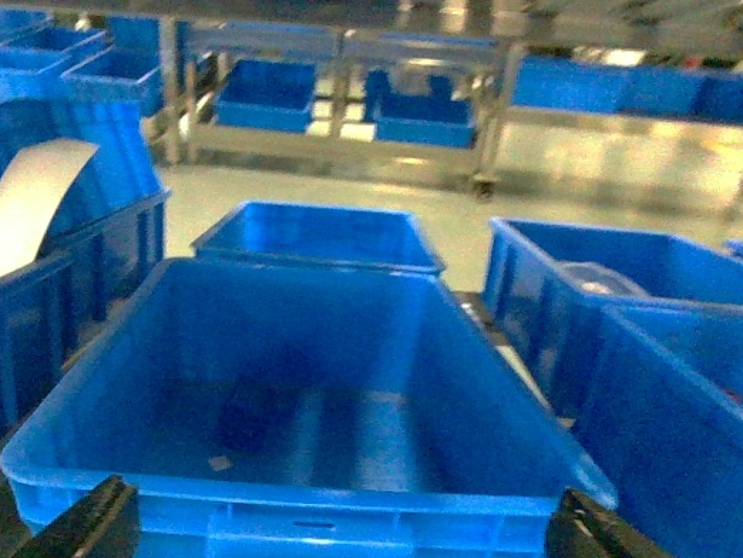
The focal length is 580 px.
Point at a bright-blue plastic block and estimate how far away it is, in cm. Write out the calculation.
Pixel: (362, 544)
Edges: (3, 468), (601, 474)
Size in the image = sqrt((601 - 3)^2 + (474 - 468)^2) = 598 px
True size: about 31.1 cm
Distance from the camera = focal length * true size / size in the image = 580 * 31.1 / 598 = 30.2 cm
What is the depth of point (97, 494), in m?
0.099
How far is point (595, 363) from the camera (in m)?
0.624
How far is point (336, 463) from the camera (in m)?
0.597
